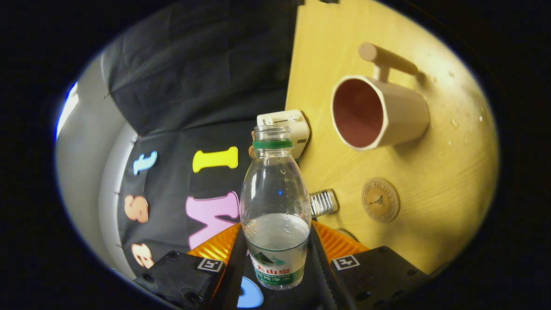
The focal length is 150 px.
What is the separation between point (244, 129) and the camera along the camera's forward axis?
99.7cm

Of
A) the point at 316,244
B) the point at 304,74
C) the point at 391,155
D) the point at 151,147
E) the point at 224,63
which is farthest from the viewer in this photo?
the point at 151,147

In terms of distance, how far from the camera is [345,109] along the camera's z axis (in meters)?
0.164

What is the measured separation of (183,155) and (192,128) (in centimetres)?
32.1

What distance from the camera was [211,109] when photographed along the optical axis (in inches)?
39.57

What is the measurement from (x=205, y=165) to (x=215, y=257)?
81.6 centimetres

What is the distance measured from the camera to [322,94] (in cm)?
38.5

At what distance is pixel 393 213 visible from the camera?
0.176 meters

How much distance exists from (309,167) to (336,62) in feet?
1.339

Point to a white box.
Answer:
[294,127]

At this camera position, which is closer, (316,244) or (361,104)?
(316,244)

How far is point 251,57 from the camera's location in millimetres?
746

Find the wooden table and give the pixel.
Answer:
[442, 210]

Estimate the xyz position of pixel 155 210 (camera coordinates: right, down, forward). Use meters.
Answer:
(-0.706, 0.358, 0.618)

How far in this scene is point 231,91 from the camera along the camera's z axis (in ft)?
3.049

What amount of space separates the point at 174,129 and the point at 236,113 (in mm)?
571

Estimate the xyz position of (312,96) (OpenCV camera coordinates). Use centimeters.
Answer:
(11.6, -21.9, 44.7)

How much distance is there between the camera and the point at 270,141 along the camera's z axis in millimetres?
112

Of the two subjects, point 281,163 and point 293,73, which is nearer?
point 281,163
